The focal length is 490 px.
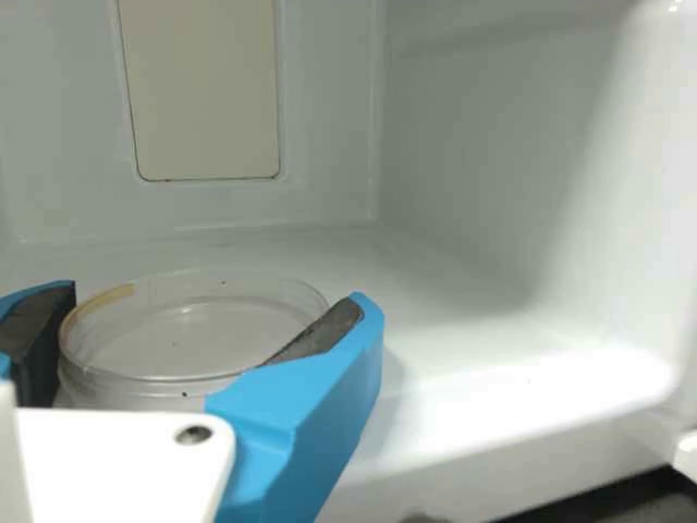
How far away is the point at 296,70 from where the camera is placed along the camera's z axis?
0.323m

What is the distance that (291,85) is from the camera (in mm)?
325

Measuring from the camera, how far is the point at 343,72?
0.334 m

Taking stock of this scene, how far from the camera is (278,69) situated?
320 millimetres

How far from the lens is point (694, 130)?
0.164 m

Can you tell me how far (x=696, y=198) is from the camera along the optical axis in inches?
6.48
